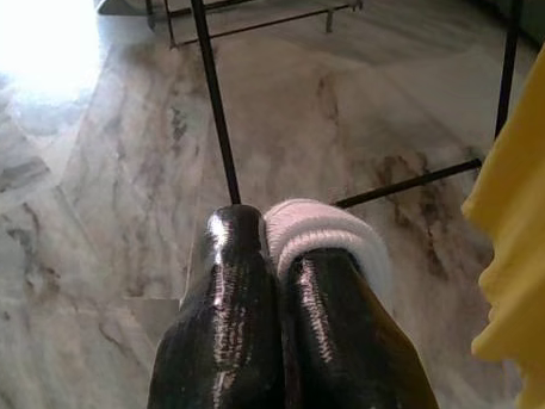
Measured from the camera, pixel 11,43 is fifty-two inches away.
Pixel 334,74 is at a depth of forty-nine inches.
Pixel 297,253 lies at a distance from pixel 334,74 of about forty-eight inches.
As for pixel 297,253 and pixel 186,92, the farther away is pixel 186,92.
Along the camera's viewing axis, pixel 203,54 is twenty-eight inches out.
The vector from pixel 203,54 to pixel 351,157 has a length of eighteen inches.
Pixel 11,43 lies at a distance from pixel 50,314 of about thirty-five inches.
